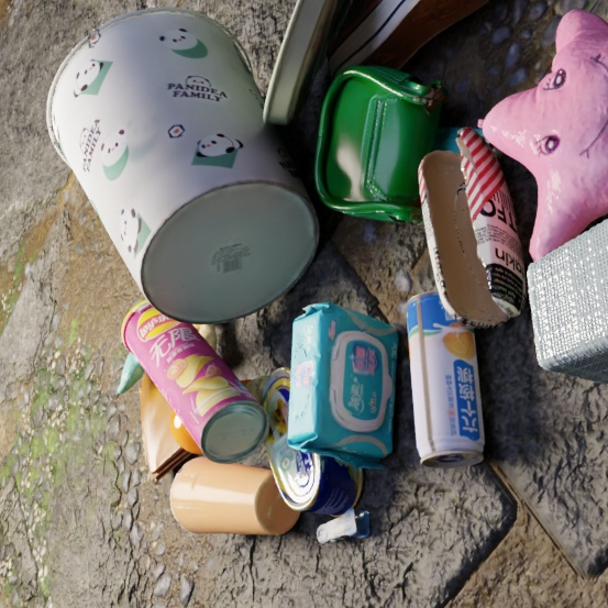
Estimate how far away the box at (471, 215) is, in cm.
80.0
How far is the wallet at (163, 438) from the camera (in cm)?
115.2
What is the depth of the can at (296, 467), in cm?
92.6
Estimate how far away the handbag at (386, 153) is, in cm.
87.8
